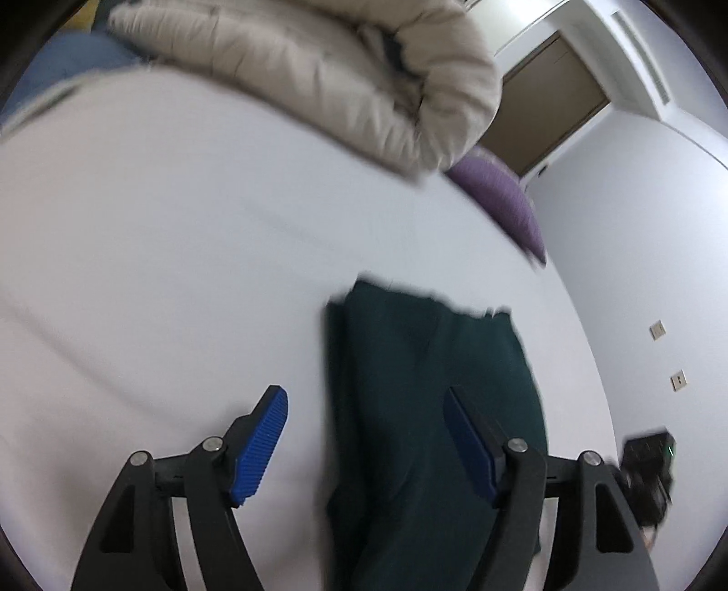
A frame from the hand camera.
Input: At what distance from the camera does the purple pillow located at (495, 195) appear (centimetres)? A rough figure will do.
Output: 62 cm
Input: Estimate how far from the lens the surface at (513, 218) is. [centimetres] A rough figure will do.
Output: 64 cm
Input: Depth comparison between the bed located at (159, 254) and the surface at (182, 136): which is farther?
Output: the surface at (182, 136)
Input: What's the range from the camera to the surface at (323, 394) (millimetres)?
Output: 165 mm
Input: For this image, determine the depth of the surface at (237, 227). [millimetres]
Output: 189 mm
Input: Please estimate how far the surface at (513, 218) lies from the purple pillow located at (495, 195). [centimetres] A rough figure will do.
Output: 8 cm
